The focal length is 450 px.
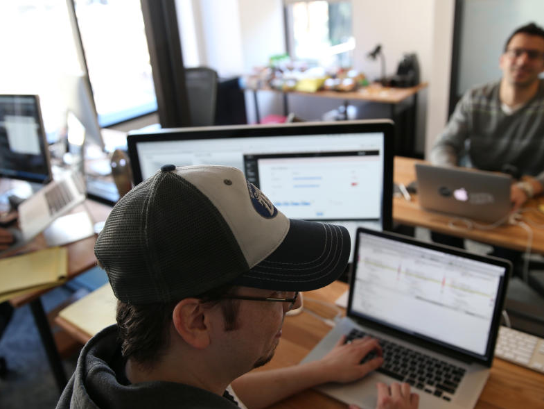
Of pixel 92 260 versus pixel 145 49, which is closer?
pixel 92 260

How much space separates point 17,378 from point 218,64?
12.6 feet

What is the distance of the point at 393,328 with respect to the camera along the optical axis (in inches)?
44.3

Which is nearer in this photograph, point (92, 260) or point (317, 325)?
point (317, 325)

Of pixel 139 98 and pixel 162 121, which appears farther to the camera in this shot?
pixel 139 98

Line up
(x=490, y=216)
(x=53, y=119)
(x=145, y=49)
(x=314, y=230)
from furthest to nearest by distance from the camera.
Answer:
(x=53, y=119) > (x=145, y=49) > (x=490, y=216) > (x=314, y=230)

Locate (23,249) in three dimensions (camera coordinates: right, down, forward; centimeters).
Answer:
(-103, 19, 186)

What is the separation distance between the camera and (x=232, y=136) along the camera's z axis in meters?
1.24

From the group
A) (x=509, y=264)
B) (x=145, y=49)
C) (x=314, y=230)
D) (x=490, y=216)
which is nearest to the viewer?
(x=314, y=230)

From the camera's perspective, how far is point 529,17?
3285mm

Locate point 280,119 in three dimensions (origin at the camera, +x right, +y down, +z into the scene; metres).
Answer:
(0.08, -0.78, 4.19)

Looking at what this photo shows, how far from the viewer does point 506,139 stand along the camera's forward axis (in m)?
2.28

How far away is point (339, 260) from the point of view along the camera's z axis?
0.77 metres

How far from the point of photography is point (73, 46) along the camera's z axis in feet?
12.0

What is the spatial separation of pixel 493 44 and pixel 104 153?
2978 millimetres

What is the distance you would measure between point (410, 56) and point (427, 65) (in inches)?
8.7

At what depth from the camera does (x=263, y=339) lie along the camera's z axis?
2.33ft

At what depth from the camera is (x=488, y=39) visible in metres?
3.51

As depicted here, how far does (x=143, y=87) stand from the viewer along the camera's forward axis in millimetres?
4546

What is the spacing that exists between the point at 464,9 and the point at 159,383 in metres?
3.77

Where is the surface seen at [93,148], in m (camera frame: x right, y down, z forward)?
(-1.17, -0.36, 2.94)

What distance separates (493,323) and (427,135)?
10.7 feet

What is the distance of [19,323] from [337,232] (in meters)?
2.52
